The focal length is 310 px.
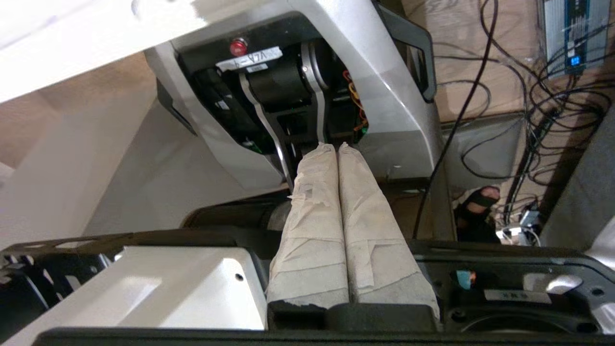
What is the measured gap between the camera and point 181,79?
0.61 m

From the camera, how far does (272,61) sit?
22.30 inches

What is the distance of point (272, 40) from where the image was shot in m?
0.51

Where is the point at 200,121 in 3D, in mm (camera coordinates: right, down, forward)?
(-245, -118, 699)

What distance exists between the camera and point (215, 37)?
0.52 m

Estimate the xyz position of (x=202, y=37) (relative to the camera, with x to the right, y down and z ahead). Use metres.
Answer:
(-0.178, -0.229, 0.518)

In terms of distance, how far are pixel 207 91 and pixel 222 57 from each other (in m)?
0.11

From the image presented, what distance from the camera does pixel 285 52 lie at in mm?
546

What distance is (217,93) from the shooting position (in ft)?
2.12

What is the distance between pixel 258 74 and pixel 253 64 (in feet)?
0.10

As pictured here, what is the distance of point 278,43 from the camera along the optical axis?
0.51 m

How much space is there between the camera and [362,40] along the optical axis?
47.6cm

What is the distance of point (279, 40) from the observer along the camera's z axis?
50.7 centimetres

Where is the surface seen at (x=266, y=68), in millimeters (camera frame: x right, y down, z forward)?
(-79, -197, 581)
